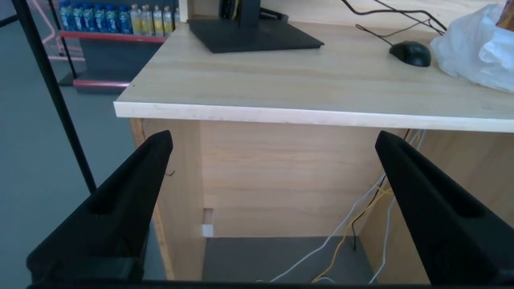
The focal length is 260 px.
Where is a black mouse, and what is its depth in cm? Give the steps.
Position in the image: (411, 51)
Edges: (390, 48), (430, 56)
Size in pixels = sqrt((430 - 390)**2 + (56 - 48)**2) = 41 px
True size ~ 7.1 cm
Distance from the camera = focal length * true size / size in pixels = 260 * 7.1 / 41 = 45.0 cm
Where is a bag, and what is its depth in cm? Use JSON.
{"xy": [474, 50], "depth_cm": 38.6}
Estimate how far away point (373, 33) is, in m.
0.587
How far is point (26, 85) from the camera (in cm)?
168.3
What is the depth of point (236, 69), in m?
0.382
